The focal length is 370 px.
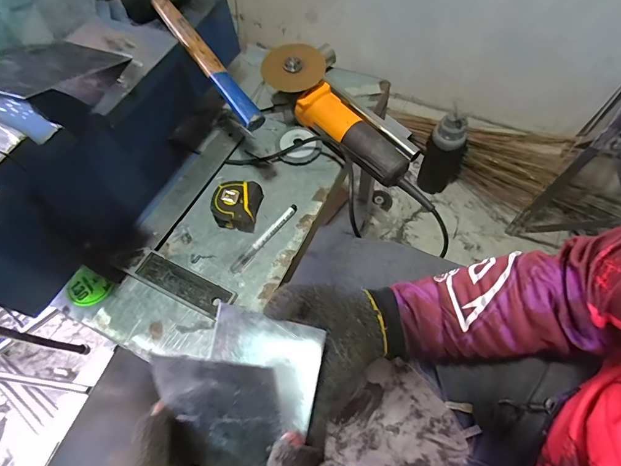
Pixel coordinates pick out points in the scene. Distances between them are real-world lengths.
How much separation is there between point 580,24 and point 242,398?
136.8cm

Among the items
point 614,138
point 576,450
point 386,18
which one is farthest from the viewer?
point 386,18

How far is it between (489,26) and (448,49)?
14.7 centimetres

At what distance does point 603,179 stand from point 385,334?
1091 millimetres

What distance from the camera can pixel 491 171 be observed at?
44.02 inches

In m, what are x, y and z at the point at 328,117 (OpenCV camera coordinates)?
(0.027, -0.180, 0.579)

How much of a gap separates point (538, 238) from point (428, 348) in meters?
0.912

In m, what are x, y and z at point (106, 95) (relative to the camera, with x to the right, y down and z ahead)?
(-0.244, -0.164, 0.443)

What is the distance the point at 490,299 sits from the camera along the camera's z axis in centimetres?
35.8

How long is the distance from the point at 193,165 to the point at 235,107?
0.168 metres

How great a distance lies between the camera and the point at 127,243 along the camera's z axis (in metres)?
0.550

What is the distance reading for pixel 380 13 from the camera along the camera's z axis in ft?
4.140

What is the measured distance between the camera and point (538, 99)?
4.097ft

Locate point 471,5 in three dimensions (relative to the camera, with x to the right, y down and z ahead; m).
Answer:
(0.530, -0.746, 1.220)

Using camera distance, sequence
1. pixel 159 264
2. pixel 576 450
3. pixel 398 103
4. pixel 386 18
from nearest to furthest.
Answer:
pixel 576 450 → pixel 159 264 → pixel 386 18 → pixel 398 103

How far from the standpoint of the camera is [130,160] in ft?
1.666

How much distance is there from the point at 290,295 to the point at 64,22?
0.832 meters

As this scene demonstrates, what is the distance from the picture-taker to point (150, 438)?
9.10 inches

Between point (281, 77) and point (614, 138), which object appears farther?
point (614, 138)

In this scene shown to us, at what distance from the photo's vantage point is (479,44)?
1286mm

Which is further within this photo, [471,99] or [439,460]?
[471,99]

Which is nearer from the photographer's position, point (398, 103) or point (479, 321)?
point (479, 321)

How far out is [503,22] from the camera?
1232mm
